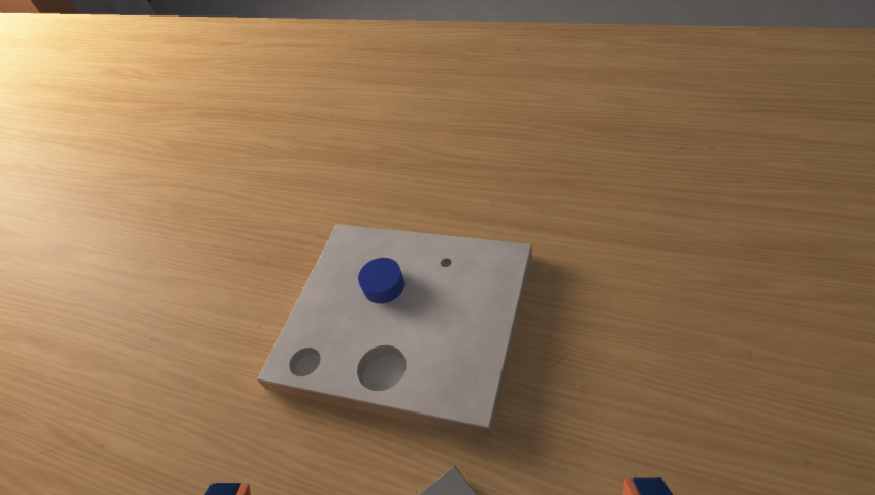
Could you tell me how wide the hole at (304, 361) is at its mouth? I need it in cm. Around 1.8 centimetres.
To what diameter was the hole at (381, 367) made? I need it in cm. Around 2.7 centimetres.
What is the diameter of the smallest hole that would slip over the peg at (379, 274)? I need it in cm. Around 2.6 centimetres.
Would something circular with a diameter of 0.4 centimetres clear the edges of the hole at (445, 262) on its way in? Yes.
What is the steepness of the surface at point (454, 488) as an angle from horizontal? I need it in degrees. Around 0 degrees.
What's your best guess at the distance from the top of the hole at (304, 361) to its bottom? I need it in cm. Around 0.8 centimetres.
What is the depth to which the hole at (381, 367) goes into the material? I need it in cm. Around 1.1 centimetres.
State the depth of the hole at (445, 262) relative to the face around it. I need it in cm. Around 0.5 centimetres.
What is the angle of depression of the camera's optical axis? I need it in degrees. Around 49 degrees.
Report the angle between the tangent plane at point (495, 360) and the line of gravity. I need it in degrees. Around 90 degrees.
